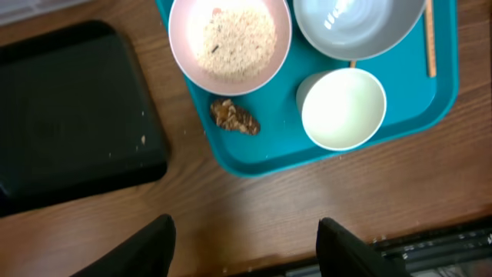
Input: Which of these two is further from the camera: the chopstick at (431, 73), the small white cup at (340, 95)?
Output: the chopstick
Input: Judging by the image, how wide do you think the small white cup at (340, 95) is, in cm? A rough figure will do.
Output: about 8 centimetres
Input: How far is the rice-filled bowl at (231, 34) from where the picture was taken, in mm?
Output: about 267 millimetres
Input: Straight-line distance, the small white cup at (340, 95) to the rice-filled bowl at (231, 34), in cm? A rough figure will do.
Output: about 13 centimetres
